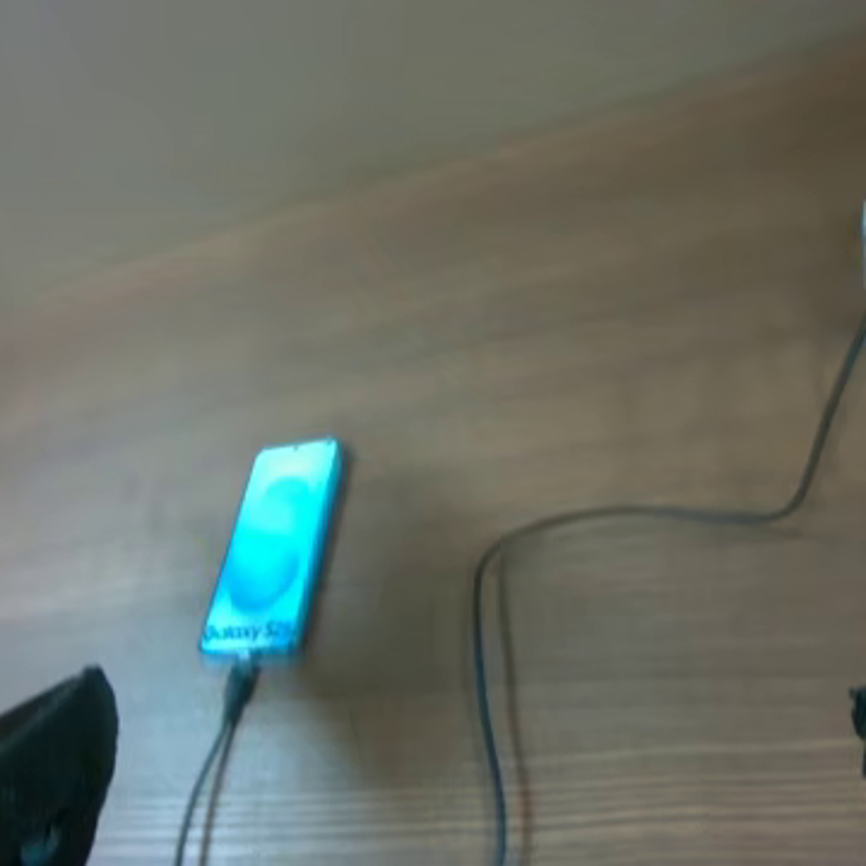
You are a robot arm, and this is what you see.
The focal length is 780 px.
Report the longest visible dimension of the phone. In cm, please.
14.4
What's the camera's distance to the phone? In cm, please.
46.7
